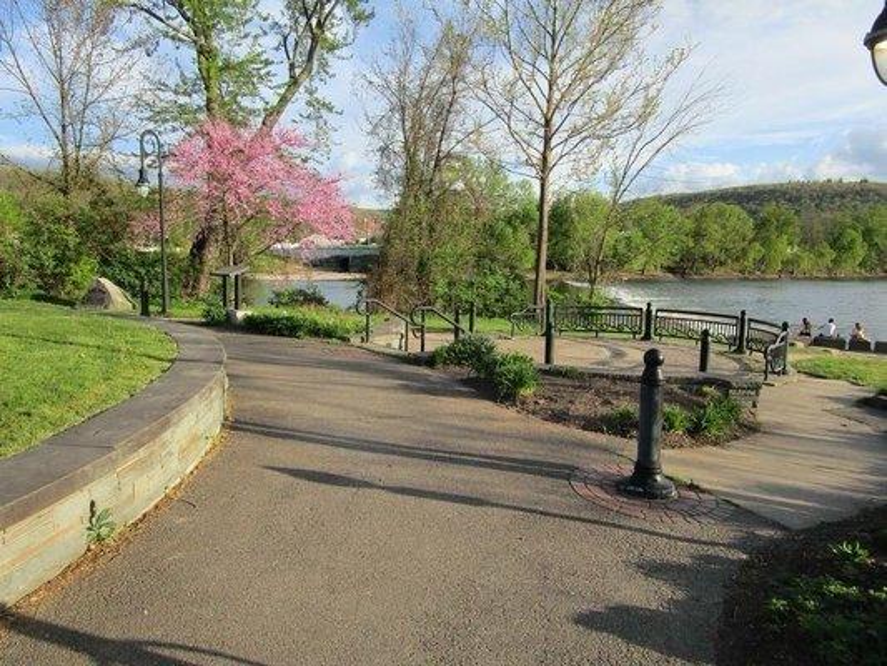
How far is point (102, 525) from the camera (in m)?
3.85
